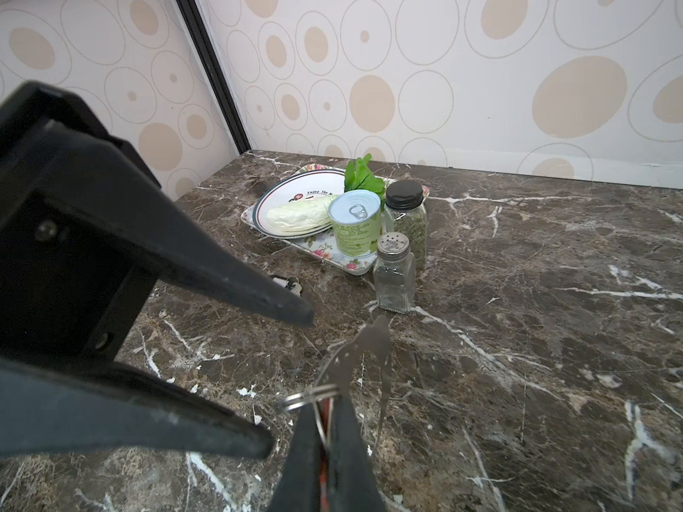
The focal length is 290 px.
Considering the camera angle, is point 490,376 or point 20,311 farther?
point 490,376

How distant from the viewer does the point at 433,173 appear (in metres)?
0.550

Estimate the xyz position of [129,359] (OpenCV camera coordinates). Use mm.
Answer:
(-285, 129, 370)

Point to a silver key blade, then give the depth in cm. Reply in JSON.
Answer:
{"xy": [366, 345], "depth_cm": 31.7}

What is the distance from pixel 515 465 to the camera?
9.15 inches

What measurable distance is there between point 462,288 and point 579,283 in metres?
0.120

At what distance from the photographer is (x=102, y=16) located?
54.6 centimetres

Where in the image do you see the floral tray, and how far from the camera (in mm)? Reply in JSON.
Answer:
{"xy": [316, 254], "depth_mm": 428}

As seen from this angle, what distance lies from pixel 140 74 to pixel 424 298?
75.1cm

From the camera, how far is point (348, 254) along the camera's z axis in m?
0.422

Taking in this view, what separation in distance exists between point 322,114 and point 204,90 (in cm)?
35.0

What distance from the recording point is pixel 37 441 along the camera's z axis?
0.191 ft

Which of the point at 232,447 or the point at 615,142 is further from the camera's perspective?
the point at 615,142

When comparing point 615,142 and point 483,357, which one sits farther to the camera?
point 615,142

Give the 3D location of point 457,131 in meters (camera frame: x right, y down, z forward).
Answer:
(0.215, -0.219, 0.546)

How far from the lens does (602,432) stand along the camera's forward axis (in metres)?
0.238

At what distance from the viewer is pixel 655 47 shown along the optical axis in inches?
14.50

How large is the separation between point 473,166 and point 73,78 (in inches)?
31.38

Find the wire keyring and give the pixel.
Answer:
(307, 395)

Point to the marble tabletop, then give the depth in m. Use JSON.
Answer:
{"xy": [539, 311], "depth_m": 0.319}

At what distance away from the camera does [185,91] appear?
708mm
